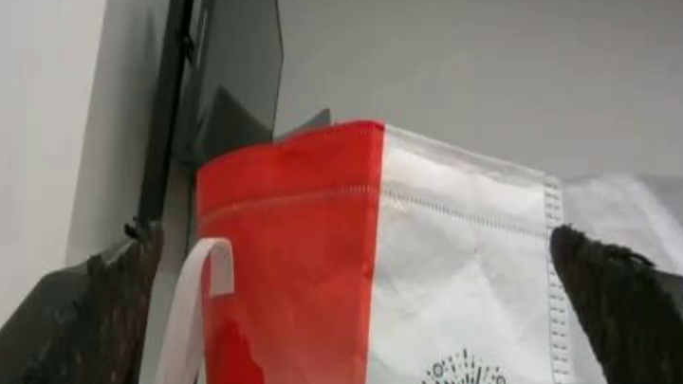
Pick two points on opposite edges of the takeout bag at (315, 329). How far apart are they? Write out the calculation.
True size ≈ 19.9 cm
Edge pixels: (168, 329), (566, 329)
Size in pixels = 566 − 168 = 398 px
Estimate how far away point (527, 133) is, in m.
2.488
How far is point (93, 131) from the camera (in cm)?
90.0
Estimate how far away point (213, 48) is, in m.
0.855
